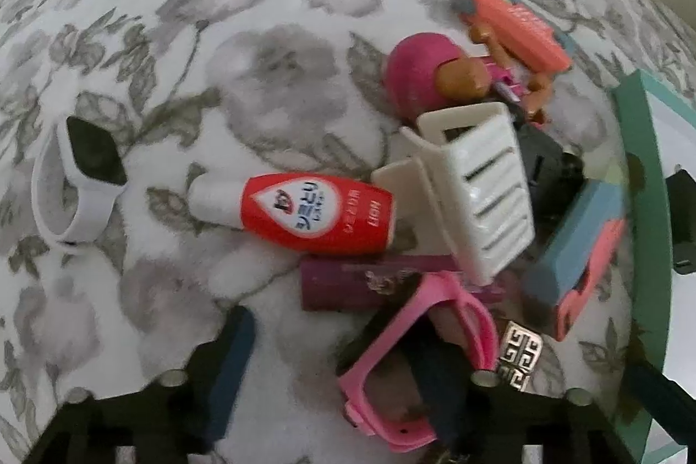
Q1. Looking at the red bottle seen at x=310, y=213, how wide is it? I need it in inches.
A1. 1.0 inches.

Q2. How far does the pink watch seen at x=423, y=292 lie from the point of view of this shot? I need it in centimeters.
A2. 9.7 centimeters.

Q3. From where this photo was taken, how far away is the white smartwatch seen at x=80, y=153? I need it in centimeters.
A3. 10.7 centimeters.

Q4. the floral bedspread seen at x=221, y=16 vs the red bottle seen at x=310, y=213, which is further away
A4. The floral bedspread.

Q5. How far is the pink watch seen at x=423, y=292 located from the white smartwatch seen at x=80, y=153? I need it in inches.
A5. 5.4 inches.

